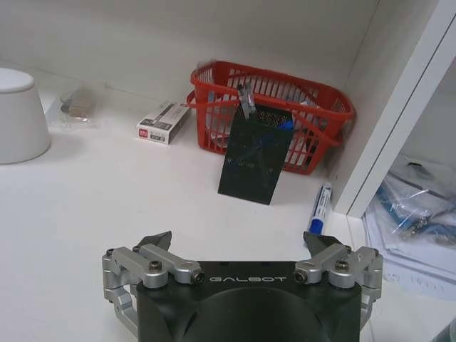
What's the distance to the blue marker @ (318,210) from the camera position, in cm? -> 37.4cm.
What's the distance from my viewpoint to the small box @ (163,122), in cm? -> 47.5cm.
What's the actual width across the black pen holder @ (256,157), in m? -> 0.070m.
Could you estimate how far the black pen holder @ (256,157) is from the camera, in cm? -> 33.5cm.
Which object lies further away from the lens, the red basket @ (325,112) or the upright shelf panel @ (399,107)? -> The red basket.
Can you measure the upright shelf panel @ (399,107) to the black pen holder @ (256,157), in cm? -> 16.5cm.
